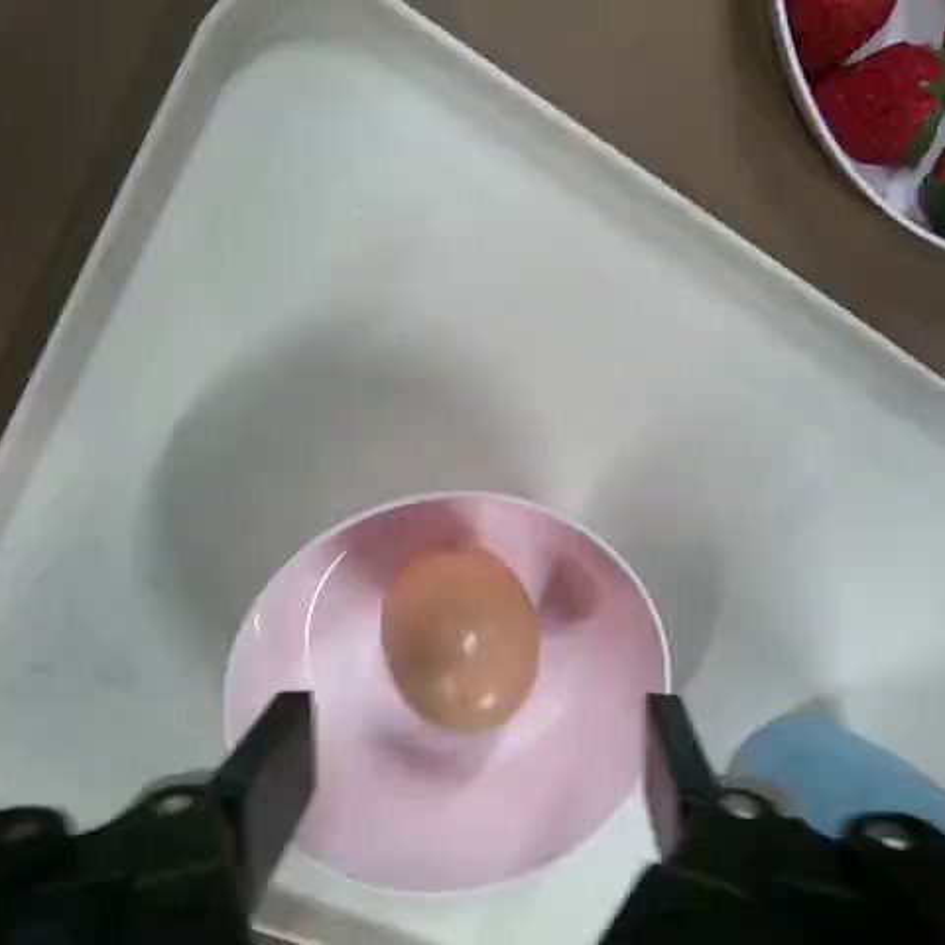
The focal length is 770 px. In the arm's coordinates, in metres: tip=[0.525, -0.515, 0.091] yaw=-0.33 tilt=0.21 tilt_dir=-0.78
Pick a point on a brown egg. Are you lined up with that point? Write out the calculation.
Brown egg: pixel (461, 634)
Spot straight below the gripper: (462, 646)
Error right in the image: about 0.000 m
Error up in the image: about 0.002 m
Image right, in the arm's axes = (cos(yaw), sin(yaw)) = (cos(-0.33), sin(-0.33)) = (0.946, -0.324)
Image up, in the arm's axes = (-sin(yaw), cos(yaw)) = (0.324, 0.946)
Move = error right * image right + error up * image up = 0.000 * (0.946, -0.324) + 0.002 * (0.324, 0.946) = (0.001, 0.002) m
Goal = tip + move = (0.525, -0.515) + (0.001, 0.002) = (0.526, -0.513) m
Length of the move = sqrt(0.001^2 + 0.002^2) = 0.002 m
Lined up (within 0.02 m)? 0.002 < 0.02, so yes
